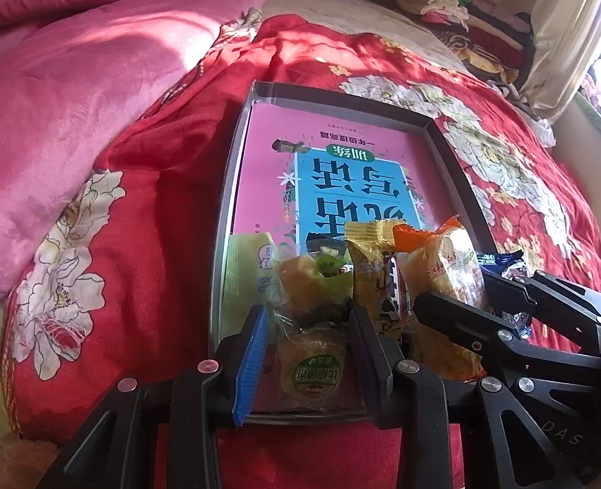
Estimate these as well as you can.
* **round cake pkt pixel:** [313, 366]
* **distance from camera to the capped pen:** Capped pen not visible.
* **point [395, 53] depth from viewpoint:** 49cm.
